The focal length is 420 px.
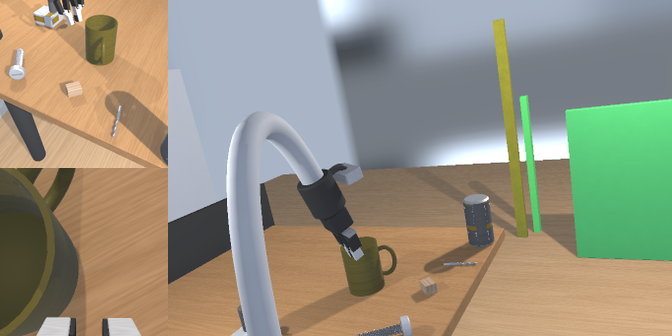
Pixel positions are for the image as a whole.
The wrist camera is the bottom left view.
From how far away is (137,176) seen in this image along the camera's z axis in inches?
10.88

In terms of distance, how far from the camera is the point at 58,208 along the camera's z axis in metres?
0.278

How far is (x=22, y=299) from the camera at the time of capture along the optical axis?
0.268m

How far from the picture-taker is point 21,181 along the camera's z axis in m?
0.171
